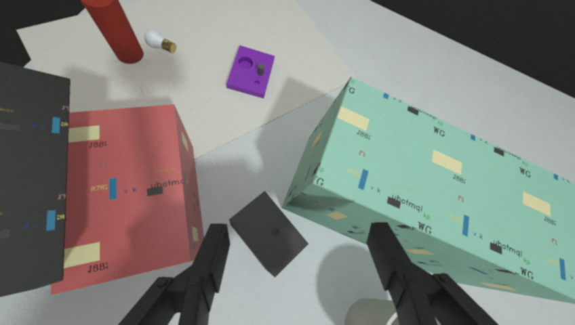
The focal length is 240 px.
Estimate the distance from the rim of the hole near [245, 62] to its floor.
1.0 cm.
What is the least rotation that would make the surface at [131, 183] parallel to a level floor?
0 degrees.
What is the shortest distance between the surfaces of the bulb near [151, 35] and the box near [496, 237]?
22.2 cm.
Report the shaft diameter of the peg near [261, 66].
0.9 cm.
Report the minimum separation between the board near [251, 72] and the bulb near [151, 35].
7.9 cm.
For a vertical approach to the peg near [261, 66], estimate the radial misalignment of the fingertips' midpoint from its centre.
22.7 cm.
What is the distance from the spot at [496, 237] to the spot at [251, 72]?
32.6 cm.
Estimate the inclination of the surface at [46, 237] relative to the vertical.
55 degrees.
